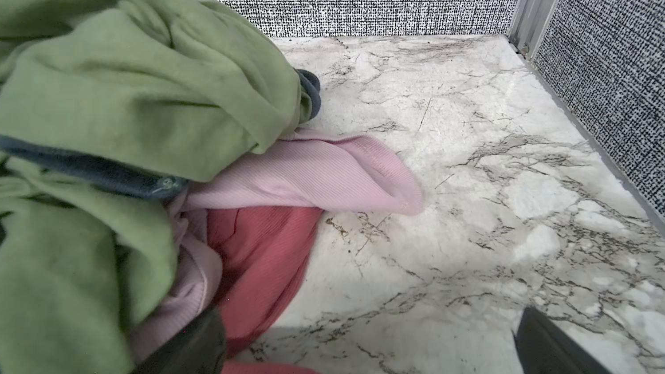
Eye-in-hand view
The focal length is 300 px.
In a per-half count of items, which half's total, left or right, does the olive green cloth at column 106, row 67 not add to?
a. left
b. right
b.
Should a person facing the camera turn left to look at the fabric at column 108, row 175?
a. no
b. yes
a.
